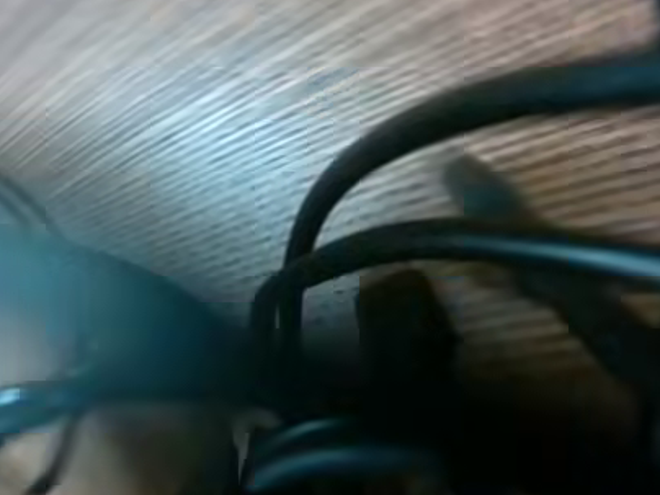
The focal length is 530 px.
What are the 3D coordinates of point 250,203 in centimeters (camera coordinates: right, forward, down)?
(-1.7, 11.4, -1.0)

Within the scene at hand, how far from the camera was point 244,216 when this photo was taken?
115mm

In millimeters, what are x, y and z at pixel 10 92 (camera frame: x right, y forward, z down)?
(-101, 154, -49)

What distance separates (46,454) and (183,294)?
85 millimetres

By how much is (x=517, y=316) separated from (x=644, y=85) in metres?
0.038

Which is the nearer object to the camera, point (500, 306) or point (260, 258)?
point (500, 306)

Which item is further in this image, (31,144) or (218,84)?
(31,144)

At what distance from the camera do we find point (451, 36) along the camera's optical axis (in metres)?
0.093

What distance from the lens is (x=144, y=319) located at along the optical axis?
5.17 inches

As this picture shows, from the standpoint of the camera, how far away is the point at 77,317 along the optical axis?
0.472 ft

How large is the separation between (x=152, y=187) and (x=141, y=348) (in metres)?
0.042

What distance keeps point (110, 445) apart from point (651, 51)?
148 mm

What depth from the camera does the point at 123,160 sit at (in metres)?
0.132

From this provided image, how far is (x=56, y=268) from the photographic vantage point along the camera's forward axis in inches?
5.82

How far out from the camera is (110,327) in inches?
5.41

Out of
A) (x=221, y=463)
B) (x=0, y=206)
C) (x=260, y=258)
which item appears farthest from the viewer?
(x=0, y=206)

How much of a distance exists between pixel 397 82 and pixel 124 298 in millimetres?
87

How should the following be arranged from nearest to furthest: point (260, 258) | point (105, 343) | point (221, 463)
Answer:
point (221, 463) < point (260, 258) < point (105, 343)

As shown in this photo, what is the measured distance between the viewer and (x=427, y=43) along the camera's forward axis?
9.5cm

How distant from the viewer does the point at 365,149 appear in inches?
3.97

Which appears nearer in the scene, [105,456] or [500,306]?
[500,306]

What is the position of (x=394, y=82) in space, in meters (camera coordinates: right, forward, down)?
(0.011, 0.098, -0.029)

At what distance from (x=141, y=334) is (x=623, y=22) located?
0.117 metres
